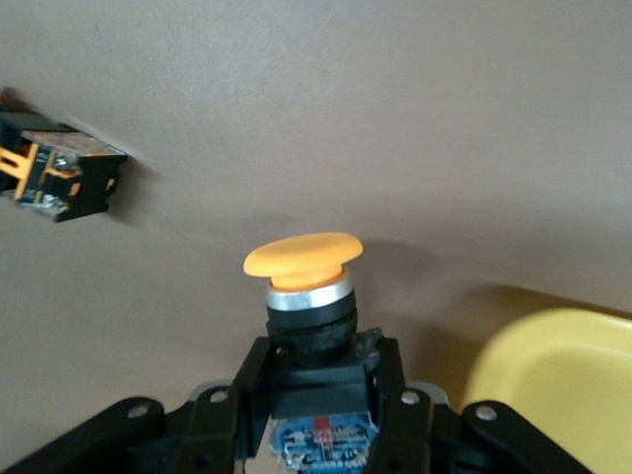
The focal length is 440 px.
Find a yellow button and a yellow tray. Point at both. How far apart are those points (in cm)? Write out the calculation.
Yellow button: pixel (299, 263), depth ~ 14.3 cm
Yellow tray: pixel (617, 389), depth ~ 18.6 cm
Difference in the image plane ~ 14.5 cm
Depth difference = 18.6 - 14.3 = 4.3 cm
Total distance = sqrt(difference in the image plane**2 + depth difference**2) = sqrt(14.5**2 + 4.3**2) = 15.1 cm
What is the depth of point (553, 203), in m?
0.18
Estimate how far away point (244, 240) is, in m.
0.19
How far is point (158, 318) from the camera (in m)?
0.20
